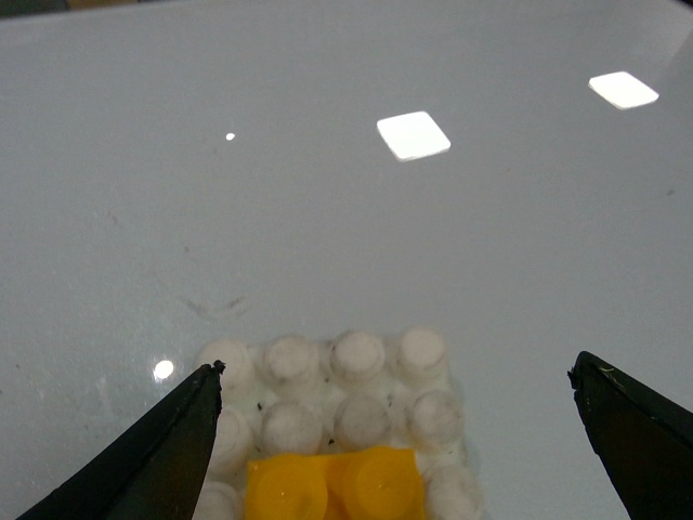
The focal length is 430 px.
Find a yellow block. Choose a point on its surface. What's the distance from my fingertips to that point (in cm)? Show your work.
Where the fingertips would meet: pixel (384, 357), depth ≈ 10.2 cm
Yellow block: pixel (371, 484), depth ≈ 13.6 cm
Ahead = object depth - fingertip depth = 13.6 - 10.2 = 3.4 cm
Right of the fingertips ≈ -0.1 cm
Down from the fingertips ≈ 4.8 cm
Distance = √(ahead² + right² + down²) = √(3.4² + (-0.1)² + 4.8²) = 5.9 cm
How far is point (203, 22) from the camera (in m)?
0.451
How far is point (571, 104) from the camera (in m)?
0.393
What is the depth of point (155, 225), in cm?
28.2
